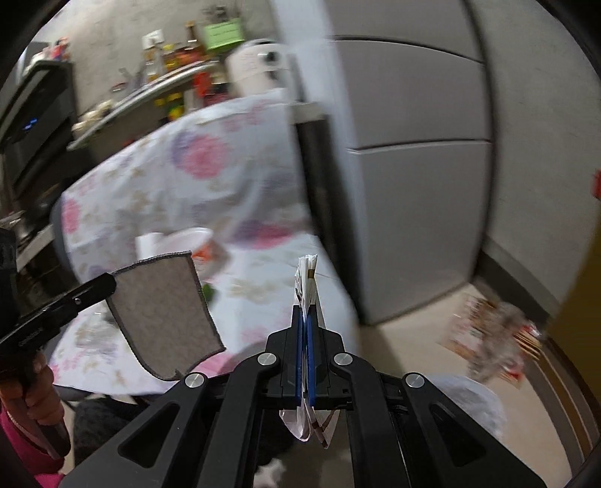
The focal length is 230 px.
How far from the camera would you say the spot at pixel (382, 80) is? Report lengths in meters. 0.377 m, roughly.
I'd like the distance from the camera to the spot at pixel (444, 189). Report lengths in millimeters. About 552 mm from the camera.
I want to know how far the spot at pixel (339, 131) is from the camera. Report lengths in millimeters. About 506 mm.
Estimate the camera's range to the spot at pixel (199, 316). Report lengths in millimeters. Its depth is about 201 mm.
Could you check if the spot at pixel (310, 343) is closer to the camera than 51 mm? nope
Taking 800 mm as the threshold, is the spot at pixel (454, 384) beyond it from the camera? nope
